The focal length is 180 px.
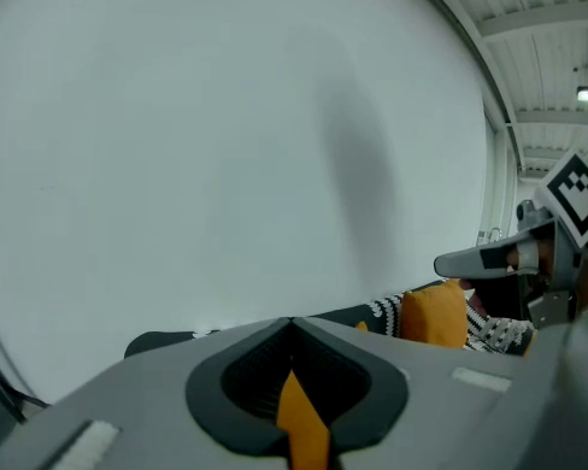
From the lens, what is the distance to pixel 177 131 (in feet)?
1.11

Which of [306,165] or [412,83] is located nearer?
[306,165]

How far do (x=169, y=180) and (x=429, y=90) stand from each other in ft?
3.84

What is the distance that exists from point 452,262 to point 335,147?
0.46m

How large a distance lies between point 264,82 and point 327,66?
0.22 meters

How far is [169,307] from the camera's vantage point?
1.294ft

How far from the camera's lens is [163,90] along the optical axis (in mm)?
300

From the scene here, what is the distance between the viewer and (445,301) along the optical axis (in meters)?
0.61

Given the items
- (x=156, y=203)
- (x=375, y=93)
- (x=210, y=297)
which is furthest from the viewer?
(x=375, y=93)

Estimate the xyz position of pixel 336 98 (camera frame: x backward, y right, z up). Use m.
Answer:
(-0.470, 0.130, 0.418)

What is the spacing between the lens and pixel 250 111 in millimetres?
391

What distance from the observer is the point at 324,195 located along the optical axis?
0.51m

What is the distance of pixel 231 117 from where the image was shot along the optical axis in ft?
1.24

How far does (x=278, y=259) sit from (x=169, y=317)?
1.091ft

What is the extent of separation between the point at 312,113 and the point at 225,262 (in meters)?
0.46

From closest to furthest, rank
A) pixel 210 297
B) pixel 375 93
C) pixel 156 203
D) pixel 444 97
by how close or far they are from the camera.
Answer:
pixel 156 203 → pixel 210 297 → pixel 375 93 → pixel 444 97

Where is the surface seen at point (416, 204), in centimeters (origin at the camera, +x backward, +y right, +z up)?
(-69.5, 53.0, 13.4)

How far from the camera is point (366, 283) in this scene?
648mm

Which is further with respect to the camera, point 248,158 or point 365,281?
point 365,281

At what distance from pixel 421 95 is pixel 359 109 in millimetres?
460

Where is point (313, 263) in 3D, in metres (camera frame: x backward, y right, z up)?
(-0.538, 0.059, -0.085)

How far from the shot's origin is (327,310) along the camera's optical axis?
0.59 metres

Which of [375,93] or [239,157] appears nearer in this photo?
[239,157]
